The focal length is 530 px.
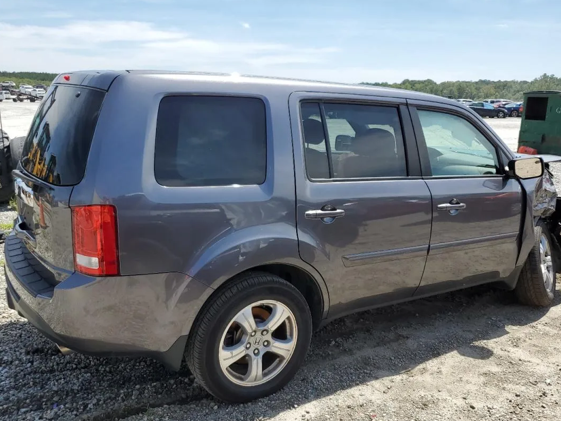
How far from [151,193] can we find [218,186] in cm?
37

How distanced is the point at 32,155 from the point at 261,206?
4.66 ft

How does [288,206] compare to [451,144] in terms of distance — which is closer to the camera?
[288,206]

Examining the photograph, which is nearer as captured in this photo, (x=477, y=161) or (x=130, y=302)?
(x=130, y=302)

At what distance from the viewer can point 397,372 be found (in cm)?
351

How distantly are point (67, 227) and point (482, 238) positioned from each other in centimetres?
291

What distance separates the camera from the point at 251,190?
2.94m

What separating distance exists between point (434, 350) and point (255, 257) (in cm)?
174

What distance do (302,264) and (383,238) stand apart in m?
0.64

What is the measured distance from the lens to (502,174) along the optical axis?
4.18 meters

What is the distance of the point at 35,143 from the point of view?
3.21m

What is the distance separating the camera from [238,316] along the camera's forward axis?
2954mm

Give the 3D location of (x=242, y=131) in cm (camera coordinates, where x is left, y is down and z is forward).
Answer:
(21, -44, 300)

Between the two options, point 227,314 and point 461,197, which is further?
point 461,197

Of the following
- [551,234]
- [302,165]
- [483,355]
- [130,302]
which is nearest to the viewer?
[130,302]

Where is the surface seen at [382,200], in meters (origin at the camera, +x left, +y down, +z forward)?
(-0.66, -0.06, 3.41)

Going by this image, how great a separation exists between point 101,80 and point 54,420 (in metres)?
1.85

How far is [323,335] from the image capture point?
406 centimetres

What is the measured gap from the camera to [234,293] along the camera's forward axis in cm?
290

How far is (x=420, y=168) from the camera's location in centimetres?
369

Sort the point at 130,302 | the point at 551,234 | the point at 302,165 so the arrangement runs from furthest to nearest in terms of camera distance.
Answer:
1. the point at 551,234
2. the point at 302,165
3. the point at 130,302

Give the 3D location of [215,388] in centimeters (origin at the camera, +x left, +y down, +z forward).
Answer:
(36, 99, 296)

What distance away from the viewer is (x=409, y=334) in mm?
4086
